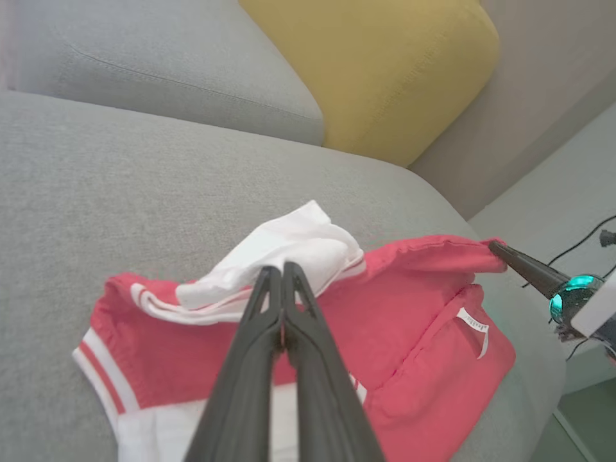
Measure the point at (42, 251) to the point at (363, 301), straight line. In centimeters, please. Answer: 24.2 centimeters
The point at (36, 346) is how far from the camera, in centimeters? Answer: 13.7 centimeters
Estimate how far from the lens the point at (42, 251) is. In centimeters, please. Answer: 16.7 centimeters
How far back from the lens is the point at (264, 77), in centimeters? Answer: 63.3 centimeters
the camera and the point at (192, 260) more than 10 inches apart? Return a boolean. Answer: false
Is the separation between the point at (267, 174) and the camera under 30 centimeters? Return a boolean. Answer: false
